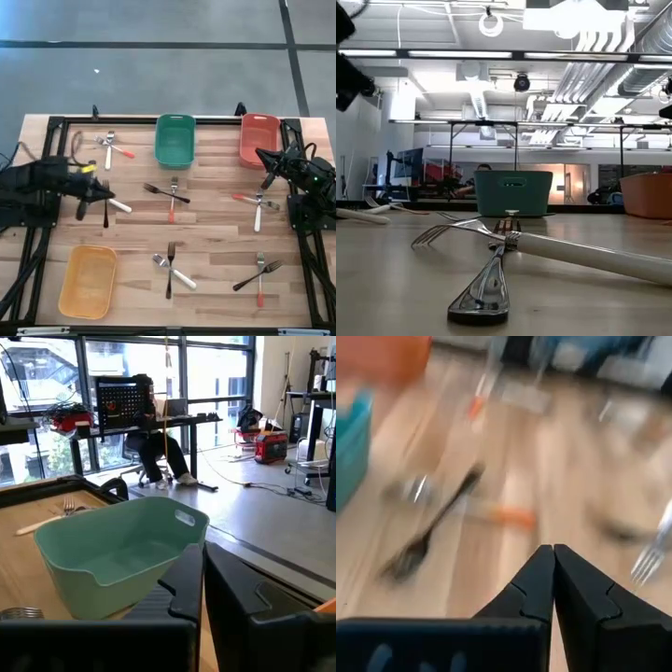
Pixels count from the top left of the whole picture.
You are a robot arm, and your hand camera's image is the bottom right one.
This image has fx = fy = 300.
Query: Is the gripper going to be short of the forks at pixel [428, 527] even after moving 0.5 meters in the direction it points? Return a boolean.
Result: false
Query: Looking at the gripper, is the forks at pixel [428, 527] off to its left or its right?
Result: left
